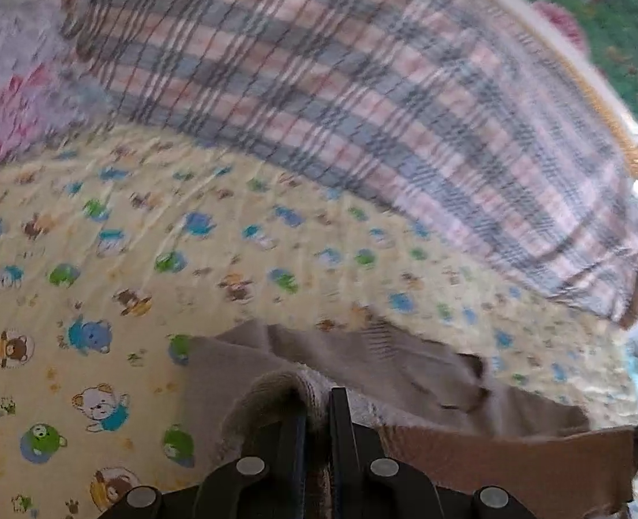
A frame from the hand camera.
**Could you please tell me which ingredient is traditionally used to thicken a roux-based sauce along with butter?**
Wheat flour.

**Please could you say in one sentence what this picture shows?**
The picture shows a black gripper pinching a brownish piece of clothing on a yellow sheet with cartoon animals, near a plaid cloth.

**What's the distance from my viewpoint to the pink-grey plaid blanket near (353,68)?**
0.426 meters or so.

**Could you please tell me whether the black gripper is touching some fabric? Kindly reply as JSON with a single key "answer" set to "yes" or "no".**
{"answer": "yes"}

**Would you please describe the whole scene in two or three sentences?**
A black gripper at the bottom of the view is holding part of a brownish garment. The garment lies on a pale yellow sheet printed with little cartoon animals. Behind it is a plaid cloth in pink, grey and white, with some pink and white patterned fabric at the upper left.

